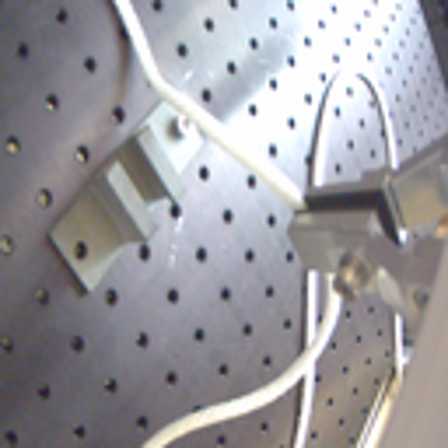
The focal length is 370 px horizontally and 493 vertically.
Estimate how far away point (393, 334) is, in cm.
32.3
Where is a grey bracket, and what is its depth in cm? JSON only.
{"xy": [117, 211], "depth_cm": 15.9}
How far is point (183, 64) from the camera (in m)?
0.20
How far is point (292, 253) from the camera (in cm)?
24.6
